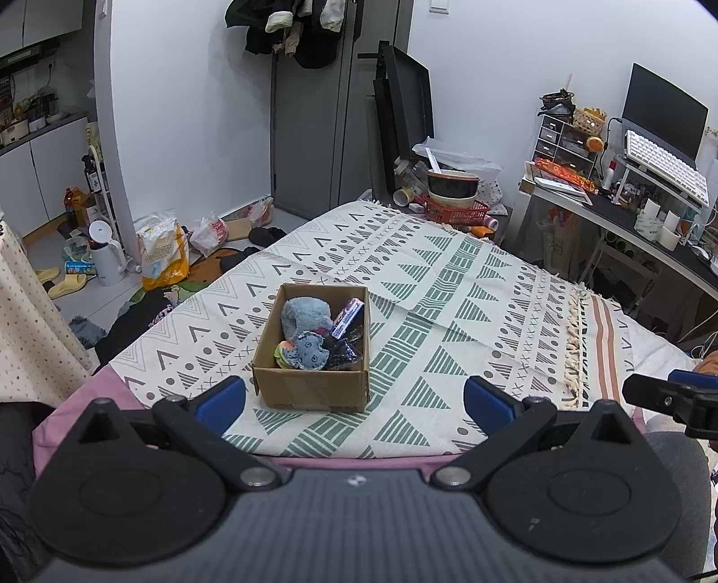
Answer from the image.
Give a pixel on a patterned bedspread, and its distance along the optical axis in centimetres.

<449, 287>, 71.2 cm

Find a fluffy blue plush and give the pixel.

<303, 316>

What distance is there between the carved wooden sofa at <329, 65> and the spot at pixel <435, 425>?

There isn't a carved wooden sofa in this view.

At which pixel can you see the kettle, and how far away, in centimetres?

<106, 260>, 117.4 cm

